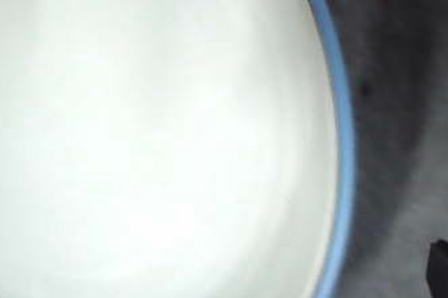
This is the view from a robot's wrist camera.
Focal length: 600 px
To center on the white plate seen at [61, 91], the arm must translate left.
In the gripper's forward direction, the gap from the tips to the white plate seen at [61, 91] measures 0.09m.
